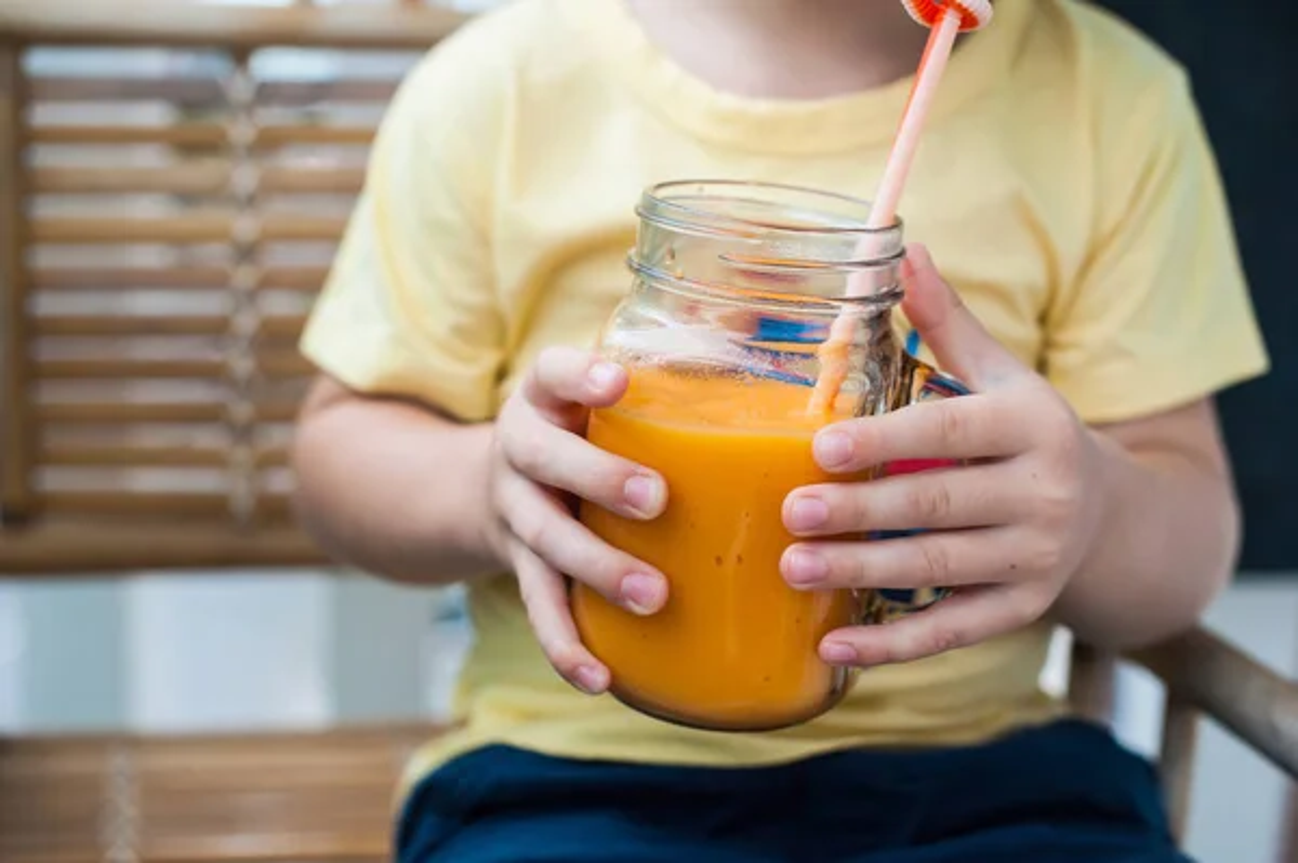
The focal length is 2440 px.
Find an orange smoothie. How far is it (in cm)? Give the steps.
Location: (714, 556)
Edge pixels: (702, 379), (732, 729)
Size in pixels = √((732 - 702)² + (729 - 379)²) = 351 px
Actual size ≈ 8.5 cm
Depth = focal length · actual size / size in pixels = 2440 · 8.5 / 351 = 59.1 cm
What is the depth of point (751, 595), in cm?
58.9
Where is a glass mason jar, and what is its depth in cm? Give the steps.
Location: (740, 442)
Edge pixels: (710, 727), (771, 187)
Size in pixels = √((771 - 710)² + (727 - 187)²) = 543 px
Actual size ≈ 13.2 cm
Depth = focal length · actual size / size in pixels = 2440 · 13.2 / 543 = 59.3 cm
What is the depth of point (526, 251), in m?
0.747
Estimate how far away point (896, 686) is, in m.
0.737
